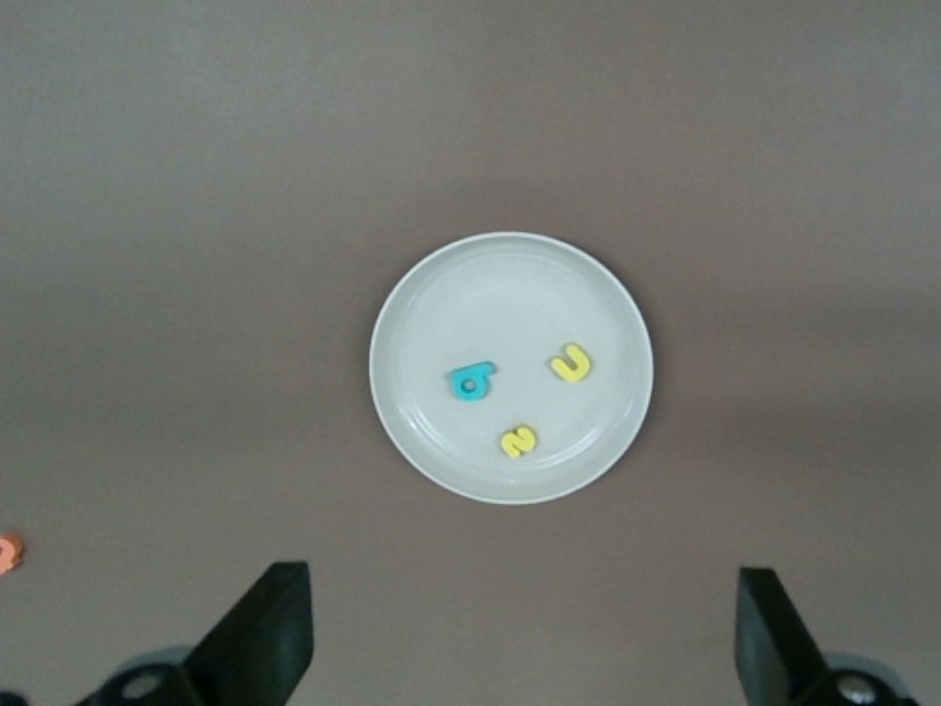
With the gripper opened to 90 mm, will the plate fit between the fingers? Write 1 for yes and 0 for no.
0

